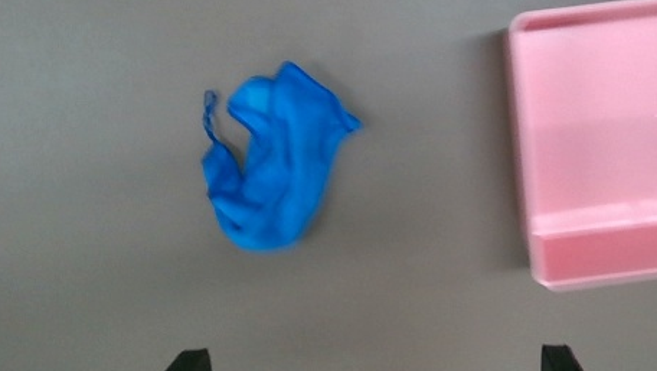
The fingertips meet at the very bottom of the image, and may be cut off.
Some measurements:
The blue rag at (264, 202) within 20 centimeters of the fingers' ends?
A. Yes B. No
B.
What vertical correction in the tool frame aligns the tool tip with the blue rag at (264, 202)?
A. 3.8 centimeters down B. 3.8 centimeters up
A.
